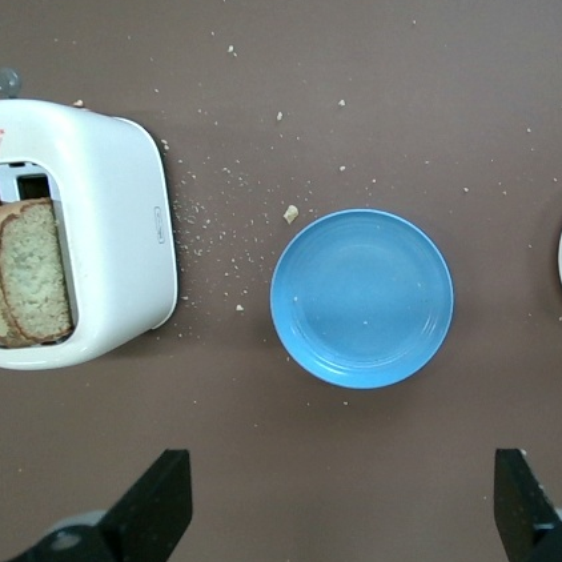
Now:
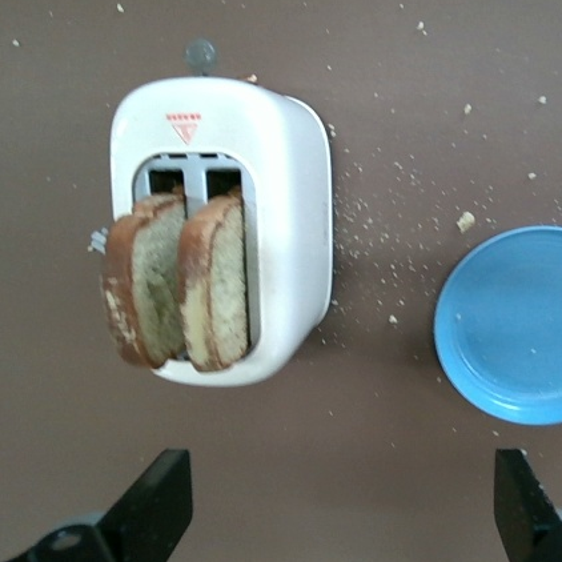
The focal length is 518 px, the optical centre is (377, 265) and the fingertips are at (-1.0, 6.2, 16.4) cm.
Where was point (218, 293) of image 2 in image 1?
[21, 276]
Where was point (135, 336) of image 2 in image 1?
out of view
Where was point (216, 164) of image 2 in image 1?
[24, 171]
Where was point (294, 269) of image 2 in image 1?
[107, 256]
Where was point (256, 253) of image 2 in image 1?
[67, 244]
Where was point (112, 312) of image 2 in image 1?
out of view
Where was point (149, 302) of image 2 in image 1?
out of view
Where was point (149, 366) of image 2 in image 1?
out of view
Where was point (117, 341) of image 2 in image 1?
out of view
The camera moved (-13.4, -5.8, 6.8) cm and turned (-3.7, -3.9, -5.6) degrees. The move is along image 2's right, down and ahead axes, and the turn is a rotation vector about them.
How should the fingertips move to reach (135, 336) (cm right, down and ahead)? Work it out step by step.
Same point in image 1: out of view, so can't triangulate
Depth: about 30.6 cm
Right of the camera = (x - centre x) * depth / focal length = (135 - 377) * 30.6 / 518 = -14.3 cm
Down from the camera = (y - centre y) * depth / focal length = (336 - 265) * 30.6 / 518 = 4.2 cm
From the fingertips = (right, down, depth) - fingertips = (-14.3, 4.2, 30.6) - (-1.0, 6.2, 16.4) = (-13.3, -2.0, 14.2) cm
Would closing now pinch that exact spot? no
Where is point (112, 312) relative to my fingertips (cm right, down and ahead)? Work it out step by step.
Same point in image 1: out of view, so can't triangulate
Depth: about 30.0 cm
Right of the camera: about -15.5 cm
Down from the camera: about 2.7 cm
From the fingertips = (right, down, depth) - fingertips = (-15.5, 2.7, 30.0) - (-1.0, 6.2, 16.4) = (-14.5, -3.5, 13.6) cm
Would closing now pinch that exact spot? no
